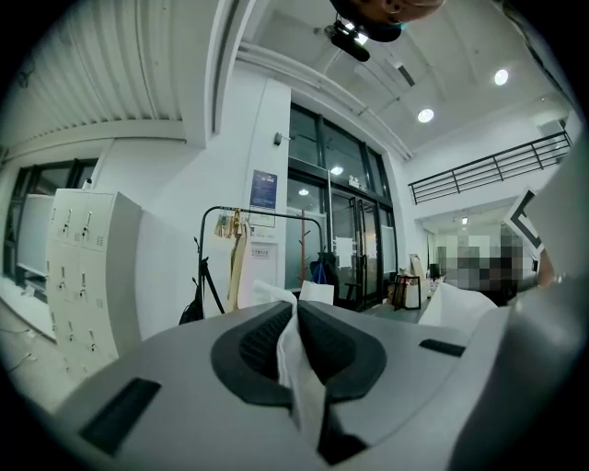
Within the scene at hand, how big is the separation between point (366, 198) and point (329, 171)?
127.4cm

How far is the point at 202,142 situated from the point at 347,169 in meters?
3.096

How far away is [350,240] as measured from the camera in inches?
104.67

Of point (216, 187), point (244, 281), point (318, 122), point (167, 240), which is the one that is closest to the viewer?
point (244, 281)

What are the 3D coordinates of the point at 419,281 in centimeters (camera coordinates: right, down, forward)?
(296.4, 115.5, 251.8)

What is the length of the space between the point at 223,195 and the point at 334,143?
3.133 m

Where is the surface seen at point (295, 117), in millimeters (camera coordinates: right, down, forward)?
(63, -2651, 2647)

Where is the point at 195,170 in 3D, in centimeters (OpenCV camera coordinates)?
(-105.2, -67.5, 125.2)

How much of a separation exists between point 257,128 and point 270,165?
25.05 inches

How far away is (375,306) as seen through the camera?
2802 mm

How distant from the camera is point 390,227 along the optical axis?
11.883 ft

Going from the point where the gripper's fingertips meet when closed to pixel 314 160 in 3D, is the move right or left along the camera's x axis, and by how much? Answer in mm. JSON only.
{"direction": "right", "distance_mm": 427}

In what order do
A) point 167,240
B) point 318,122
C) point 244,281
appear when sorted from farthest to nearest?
point 318,122, point 167,240, point 244,281

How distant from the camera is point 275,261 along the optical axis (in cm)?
155.6

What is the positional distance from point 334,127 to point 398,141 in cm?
248.5

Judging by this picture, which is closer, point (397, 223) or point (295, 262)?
point (295, 262)

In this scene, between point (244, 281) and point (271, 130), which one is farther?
point (271, 130)

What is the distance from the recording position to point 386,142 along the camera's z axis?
12.301ft

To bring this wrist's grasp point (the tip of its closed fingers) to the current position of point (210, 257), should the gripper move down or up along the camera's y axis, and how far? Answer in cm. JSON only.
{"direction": "down", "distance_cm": 18.0}

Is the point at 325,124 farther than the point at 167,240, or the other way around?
the point at 325,124

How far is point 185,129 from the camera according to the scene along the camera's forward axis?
0.994 meters

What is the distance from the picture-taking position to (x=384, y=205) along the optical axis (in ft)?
11.410

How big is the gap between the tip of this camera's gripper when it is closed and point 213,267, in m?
1.385

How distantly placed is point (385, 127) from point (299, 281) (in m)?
4.882

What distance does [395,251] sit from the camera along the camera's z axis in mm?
3575

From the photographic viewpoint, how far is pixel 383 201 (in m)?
3.430

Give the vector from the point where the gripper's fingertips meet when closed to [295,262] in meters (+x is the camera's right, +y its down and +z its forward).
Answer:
(0.033, 0.392, 1.948)
